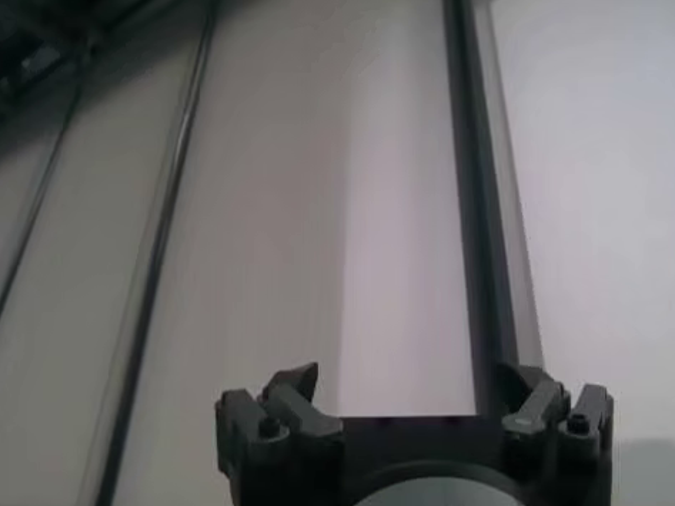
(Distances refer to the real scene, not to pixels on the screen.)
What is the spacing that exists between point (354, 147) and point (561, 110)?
590mm

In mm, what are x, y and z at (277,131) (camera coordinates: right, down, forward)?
(-201, -417, 1657)

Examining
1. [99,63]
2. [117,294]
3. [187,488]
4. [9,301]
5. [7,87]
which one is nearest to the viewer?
[187,488]

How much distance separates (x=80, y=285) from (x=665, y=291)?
1.931 meters

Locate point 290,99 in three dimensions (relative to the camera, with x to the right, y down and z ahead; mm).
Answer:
(-161, -543, 1695)

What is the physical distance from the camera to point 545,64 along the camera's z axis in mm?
1262

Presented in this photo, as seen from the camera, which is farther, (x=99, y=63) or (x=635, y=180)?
(x=99, y=63)

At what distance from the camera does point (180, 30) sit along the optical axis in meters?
2.372

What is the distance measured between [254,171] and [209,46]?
88.5 cm

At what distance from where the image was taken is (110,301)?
5.748 feet

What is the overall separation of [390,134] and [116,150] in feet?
4.647

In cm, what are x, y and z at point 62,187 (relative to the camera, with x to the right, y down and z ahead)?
(-128.7, -30.7, 234.9)

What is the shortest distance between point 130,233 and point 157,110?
619mm

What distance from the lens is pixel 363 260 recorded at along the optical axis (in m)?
1.254

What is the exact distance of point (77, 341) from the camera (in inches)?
69.21

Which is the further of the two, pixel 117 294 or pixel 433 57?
pixel 117 294

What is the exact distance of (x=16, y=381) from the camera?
6.159 ft

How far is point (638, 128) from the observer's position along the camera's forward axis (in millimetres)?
1047

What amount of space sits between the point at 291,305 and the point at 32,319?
50.63 inches

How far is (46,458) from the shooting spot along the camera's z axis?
159.5 cm

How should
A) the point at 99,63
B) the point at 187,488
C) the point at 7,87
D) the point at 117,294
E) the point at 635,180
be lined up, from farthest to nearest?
the point at 7,87 → the point at 99,63 → the point at 117,294 → the point at 187,488 → the point at 635,180

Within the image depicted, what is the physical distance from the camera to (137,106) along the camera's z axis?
2281mm

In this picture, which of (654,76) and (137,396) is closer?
(654,76)
